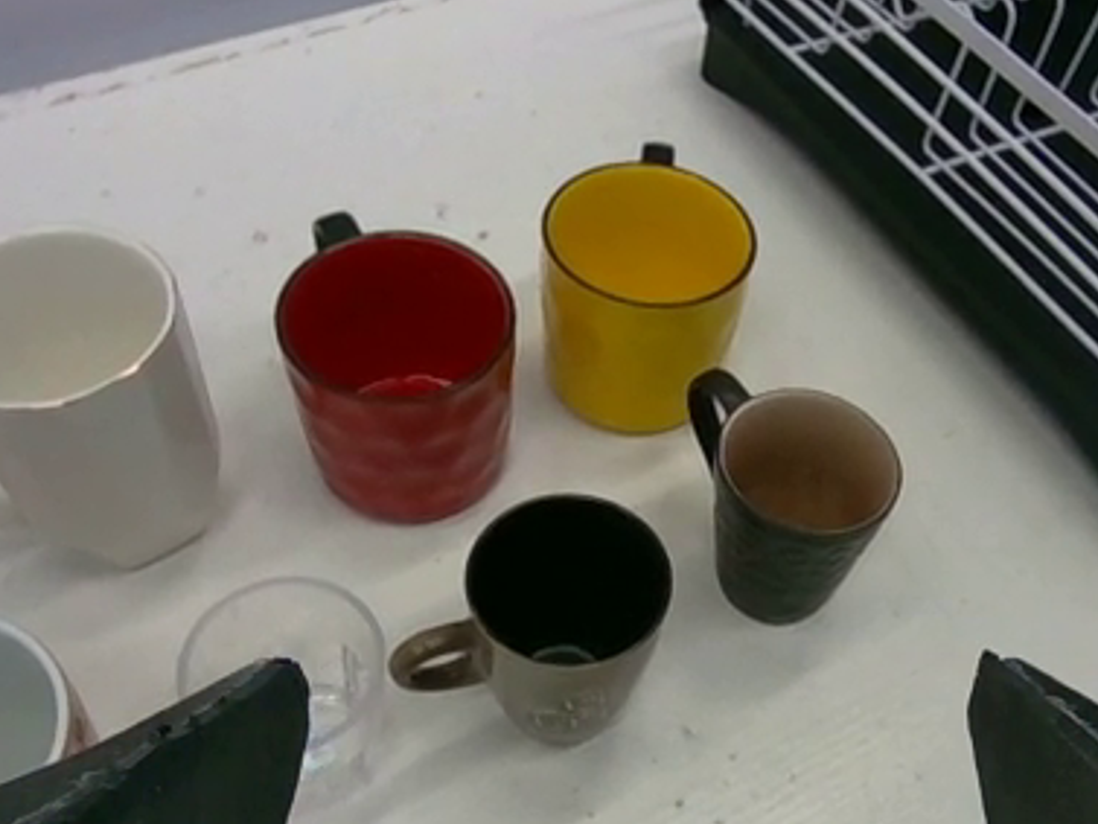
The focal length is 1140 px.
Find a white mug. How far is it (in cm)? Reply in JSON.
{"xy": [48, 345], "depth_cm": 39.9}
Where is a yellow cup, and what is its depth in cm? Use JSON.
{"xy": [650, 248], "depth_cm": 51.1}
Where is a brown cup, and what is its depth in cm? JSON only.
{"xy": [566, 575], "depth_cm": 40.5}
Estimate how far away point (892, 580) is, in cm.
48.5
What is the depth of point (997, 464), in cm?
52.8
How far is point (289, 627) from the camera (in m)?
0.433
